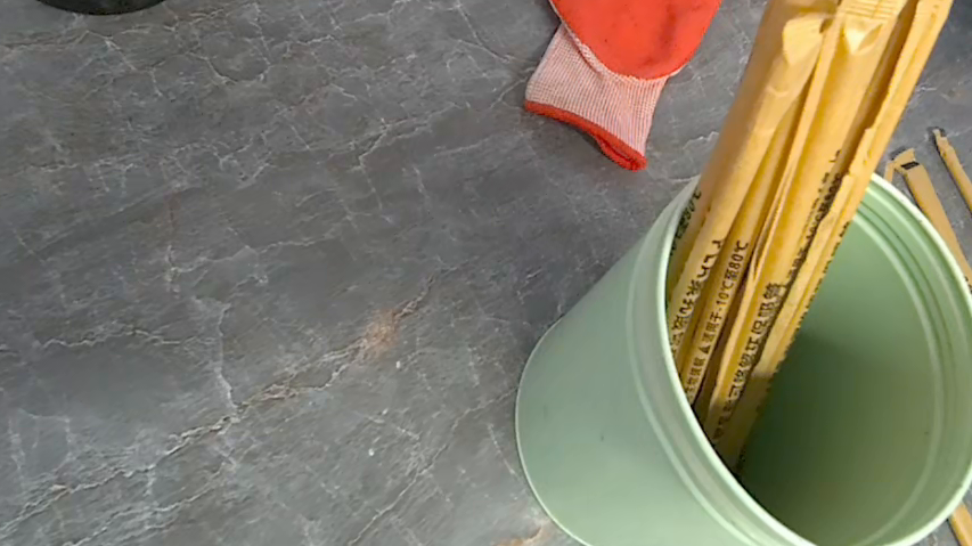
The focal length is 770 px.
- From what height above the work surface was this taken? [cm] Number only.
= 32.8
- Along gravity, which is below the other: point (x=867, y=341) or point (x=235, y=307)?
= point (x=235, y=307)
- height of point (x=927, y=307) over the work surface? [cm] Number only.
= 16.1
